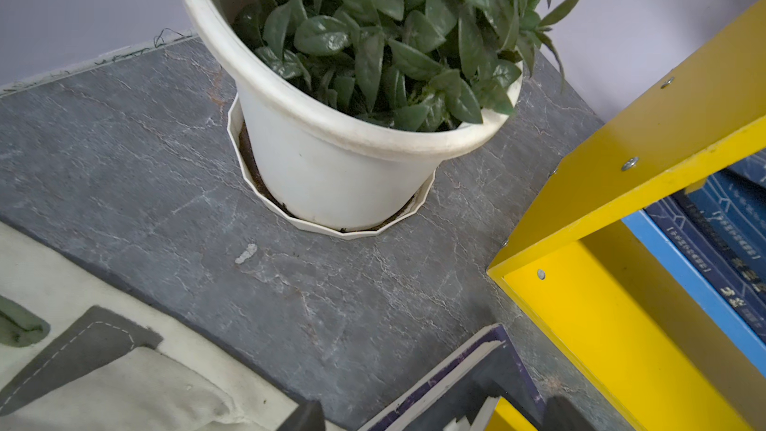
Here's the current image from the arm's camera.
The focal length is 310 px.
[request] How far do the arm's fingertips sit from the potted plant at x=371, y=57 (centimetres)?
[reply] Roughly 12.6 cm
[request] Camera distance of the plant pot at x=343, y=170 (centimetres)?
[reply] Roughly 16.5 cm
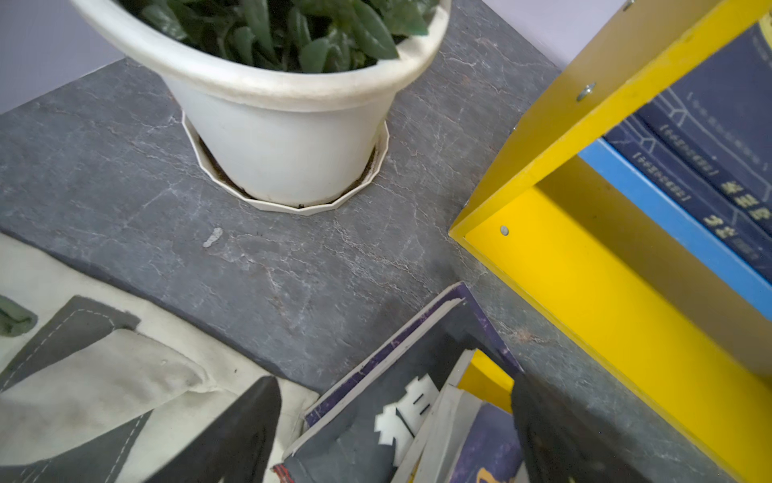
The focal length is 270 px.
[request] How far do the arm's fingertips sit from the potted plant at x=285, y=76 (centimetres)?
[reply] Roughly 11.1 cm
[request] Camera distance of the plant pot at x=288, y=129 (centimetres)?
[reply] Roughly 13.1 cm
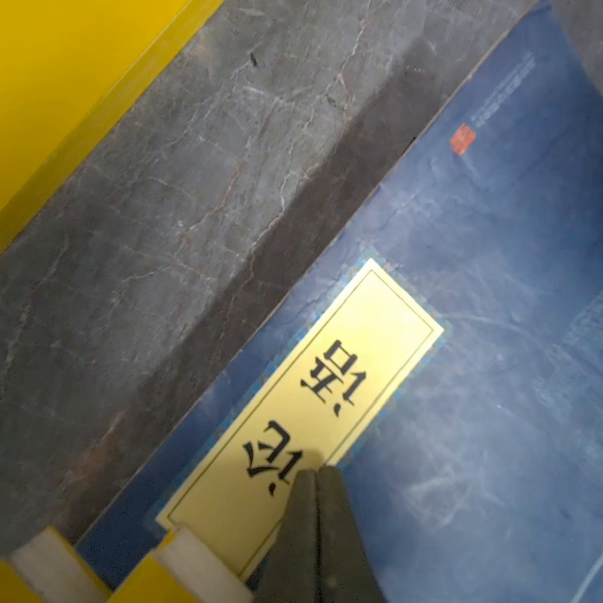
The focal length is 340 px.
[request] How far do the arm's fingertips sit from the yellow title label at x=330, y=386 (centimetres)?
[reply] Roughly 2.8 cm
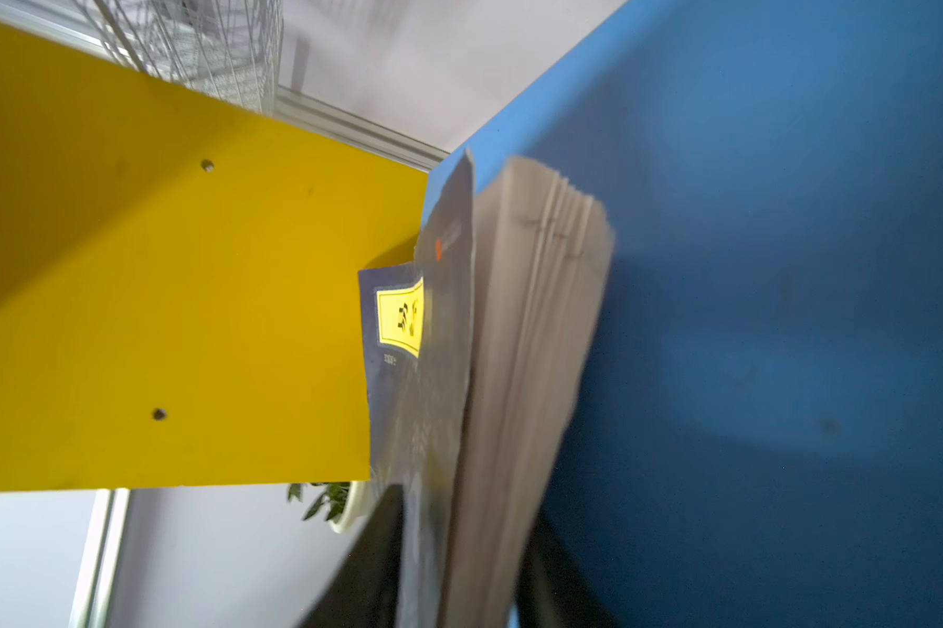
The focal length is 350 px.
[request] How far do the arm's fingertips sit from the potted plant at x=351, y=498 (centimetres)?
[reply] Roughly 27.0 cm
